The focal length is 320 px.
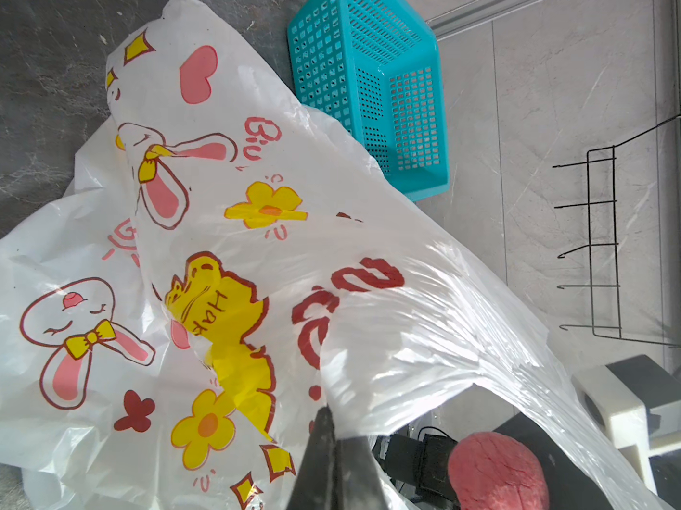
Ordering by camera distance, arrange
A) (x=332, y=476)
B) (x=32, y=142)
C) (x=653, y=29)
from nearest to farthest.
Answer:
(x=332, y=476)
(x=32, y=142)
(x=653, y=29)

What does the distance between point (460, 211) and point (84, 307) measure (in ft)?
2.479

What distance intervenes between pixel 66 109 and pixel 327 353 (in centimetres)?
24.6

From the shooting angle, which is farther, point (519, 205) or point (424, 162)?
point (519, 205)

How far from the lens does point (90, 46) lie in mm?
223

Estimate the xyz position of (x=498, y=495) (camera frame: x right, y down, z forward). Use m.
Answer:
(0.099, 0.141, 0.207)

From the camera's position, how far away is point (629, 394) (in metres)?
0.176

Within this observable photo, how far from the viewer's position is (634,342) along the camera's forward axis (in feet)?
2.119

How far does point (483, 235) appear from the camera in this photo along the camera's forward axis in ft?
2.528

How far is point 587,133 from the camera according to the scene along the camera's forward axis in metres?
0.639

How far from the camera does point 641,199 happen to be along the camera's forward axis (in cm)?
61.0

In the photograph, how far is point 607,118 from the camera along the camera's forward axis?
2.034 ft

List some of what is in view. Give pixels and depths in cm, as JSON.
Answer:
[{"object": "held peach", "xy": [498, 485], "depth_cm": 21.2}]

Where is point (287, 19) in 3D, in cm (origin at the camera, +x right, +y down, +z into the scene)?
(-6.7, -27.7, 39.5)

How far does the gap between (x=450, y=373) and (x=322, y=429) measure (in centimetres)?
3.9

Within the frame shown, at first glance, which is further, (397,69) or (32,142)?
(397,69)

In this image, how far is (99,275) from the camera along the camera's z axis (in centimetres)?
20.5
